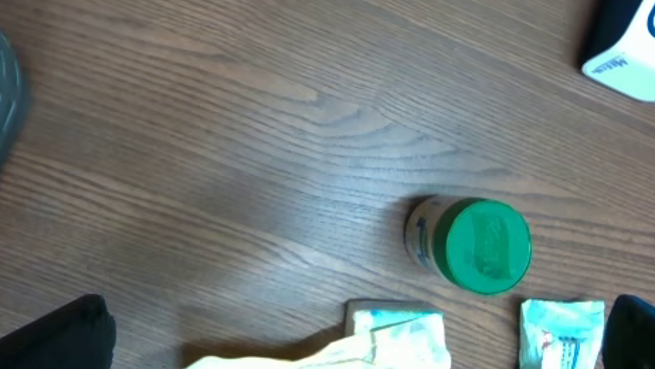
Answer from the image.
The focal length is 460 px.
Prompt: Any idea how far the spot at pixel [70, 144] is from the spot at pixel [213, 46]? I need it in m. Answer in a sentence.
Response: The distance from the spot at pixel [70, 144] to the spot at pixel [213, 46] is 0.131 meters.

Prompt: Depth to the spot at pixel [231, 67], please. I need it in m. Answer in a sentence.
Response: Relative to the camera, the spot at pixel [231, 67] sits at a depth of 0.368 meters.

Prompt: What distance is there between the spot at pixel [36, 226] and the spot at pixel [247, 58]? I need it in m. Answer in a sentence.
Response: The distance separating the spot at pixel [36, 226] and the spot at pixel [247, 58] is roughly 0.202 meters.

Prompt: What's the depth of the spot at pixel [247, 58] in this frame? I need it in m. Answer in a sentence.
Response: In camera coordinates, the spot at pixel [247, 58] has a depth of 0.370 meters.

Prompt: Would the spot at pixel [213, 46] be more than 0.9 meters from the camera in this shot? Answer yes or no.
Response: no

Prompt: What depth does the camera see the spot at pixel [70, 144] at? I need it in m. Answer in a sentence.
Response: Looking through the camera, the spot at pixel [70, 144] is about 0.348 meters away.

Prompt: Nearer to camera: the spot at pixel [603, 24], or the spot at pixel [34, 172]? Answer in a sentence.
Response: In the comparison between the spot at pixel [603, 24] and the spot at pixel [34, 172], the closer to the camera is the spot at pixel [34, 172].

